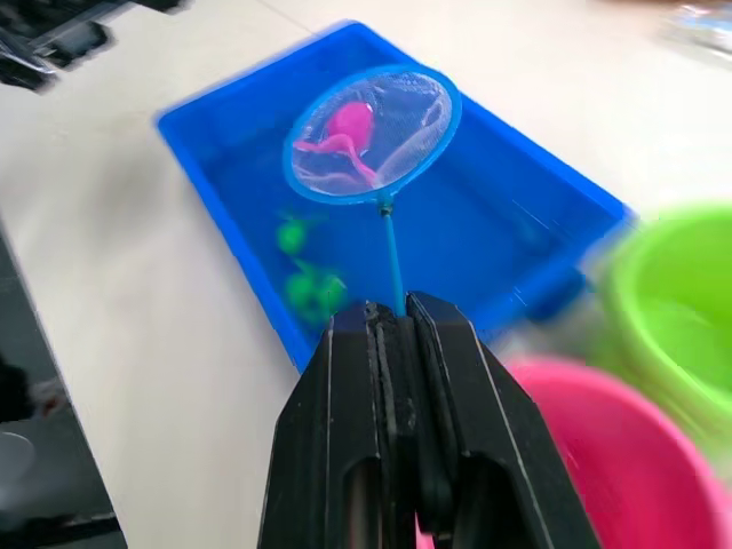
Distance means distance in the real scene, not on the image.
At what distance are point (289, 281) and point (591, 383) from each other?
0.644ft

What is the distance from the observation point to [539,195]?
276mm

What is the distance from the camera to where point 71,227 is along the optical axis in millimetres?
393

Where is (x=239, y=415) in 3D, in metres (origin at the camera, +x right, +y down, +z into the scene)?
(-0.075, 0.086, 0.266)

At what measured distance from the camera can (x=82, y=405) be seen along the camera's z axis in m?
0.290

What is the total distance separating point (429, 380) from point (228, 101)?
35.8 cm

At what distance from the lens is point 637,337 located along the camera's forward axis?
18.6 cm

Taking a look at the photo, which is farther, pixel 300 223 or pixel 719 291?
pixel 300 223

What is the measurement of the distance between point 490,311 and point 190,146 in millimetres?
287

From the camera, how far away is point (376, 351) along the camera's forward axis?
0.071m

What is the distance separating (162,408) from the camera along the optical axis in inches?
10.97

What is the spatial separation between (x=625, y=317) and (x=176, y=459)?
9.81 inches

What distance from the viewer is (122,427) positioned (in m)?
0.277

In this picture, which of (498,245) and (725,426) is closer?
(725,426)

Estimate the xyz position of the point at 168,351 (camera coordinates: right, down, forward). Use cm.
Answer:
(-13.3, 5.4, 30.1)

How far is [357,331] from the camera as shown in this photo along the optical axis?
0.073m

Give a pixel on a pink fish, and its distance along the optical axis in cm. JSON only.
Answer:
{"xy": [343, 125], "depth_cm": 18.9}

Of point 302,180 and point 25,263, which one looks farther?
point 25,263
